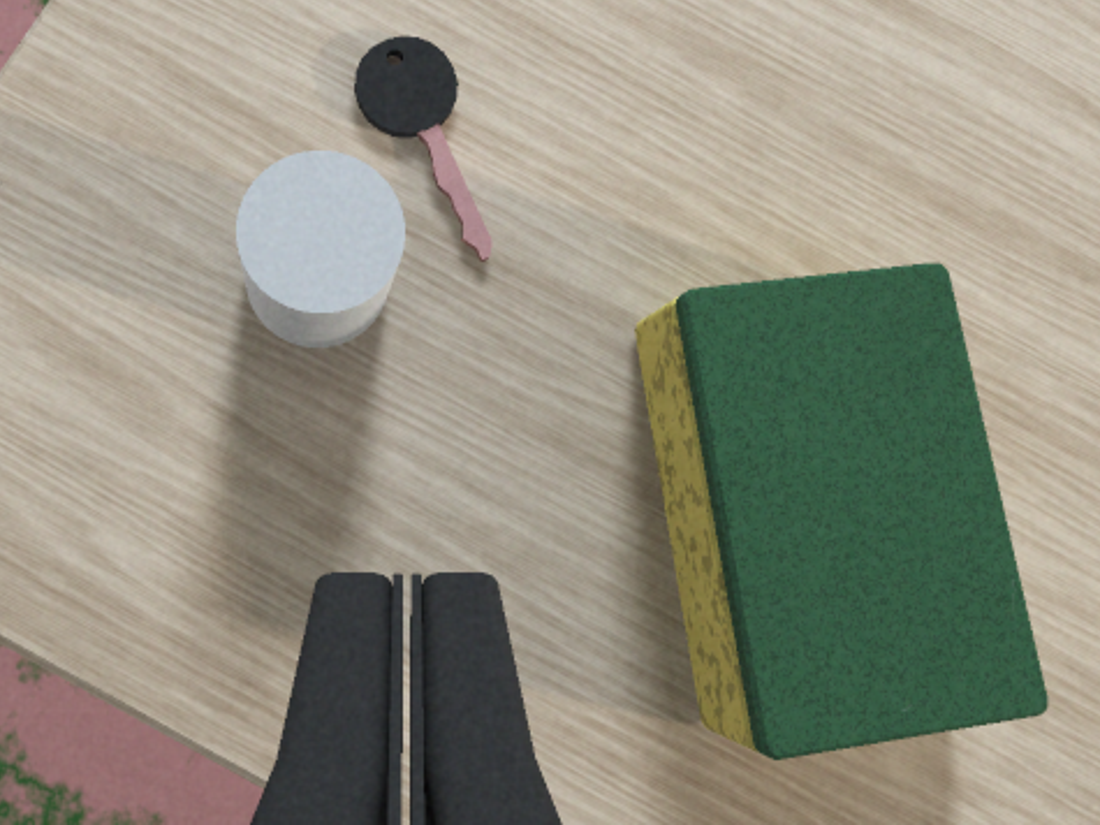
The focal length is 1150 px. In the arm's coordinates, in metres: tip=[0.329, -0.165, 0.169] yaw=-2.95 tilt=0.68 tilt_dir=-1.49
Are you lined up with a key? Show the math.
Key: at (420, 112)
Going straight down, the gripper lands at: (358, 585)
Error right in the picture ≈ 0.013 m
Error up in the picture ≈ 0.109 m
Picture right, in the arm's axes = (cos(yaw), sin(yaw)) = (cos(-2.95), sin(-2.95)) = (-0.982, -0.190)
Picture up, in the arm's axes = (-sin(yaw), cos(yaw)) = (0.190, -0.982)
Move = error right × picture right + error up × picture up = 0.013 × (-0.982, -0.190) + 0.109 × (0.190, -0.982) = (0.008, -0.110) m
Goal = tip + move = (0.329, -0.165) + (0.008, -0.110) = (0.337, -0.275) m
Length of the move = √(0.008² + (-0.110)²) = 0.110 m
Lined up (within 0.02 m)? 0.110 ≥ 0.02, so no
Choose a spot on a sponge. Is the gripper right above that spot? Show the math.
Sponge: at (834, 513)
Going straight down, the gripper lands at: (358, 585)
Error right in the picture ≈ 0.092 m
Error up in the picture ≈ 0.015 m
Picture right, in the arm's axes = (cos(yaw), sin(yaw)) = (cos(-2.95), sin(-2.95)) = (-0.982, -0.190)
Picture up, in the arm's axes = (-sin(yaw), cos(yaw)) = (0.190, -0.982)
Move = error right × picture right + error up × picture up = 0.092 × (-0.982, -0.190) + 0.015 × (0.190, -0.982) = (-0.087, -0.032) m
Goal = tip + move = (0.329, -0.165) + (-0.087, -0.032) = (0.242, -0.197) m
Length of the move = √((-0.087)² + (-0.032)²) = 0.093 m
Lined up (within 0.02 m)? 0.093 ≥ 0.02, so no
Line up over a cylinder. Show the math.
Cylinder: at (318, 246)
Going straight down, the gripper lands at: (358, 585)
Error right in the picture ≈ -0.011 m
Error up in the picture ≈ 0.065 m
Picture right, in the arm's axes = (cos(yaw), sin(yaw)) = (cos(-2.95), sin(-2.95)) = (-0.982, -0.190)
Picture up, in the arm's axes = (-sin(yaw), cos(yaw)) = (0.190, -0.982)
Move = error right × picture right + error up × picture up = -0.011 × (-0.982, -0.190) + 0.065 × (0.190, -0.982) = (0.023, -0.062) m
Goal = tip + move = (0.329, -0.165) + (0.023, -0.062) = (0.352, -0.227) m
Length of the move = √(0.023² + (-0.062)²) = 0.066 m
Lined up before moving (within 0.02 m)? 0.066 ≥ 0.02, so no
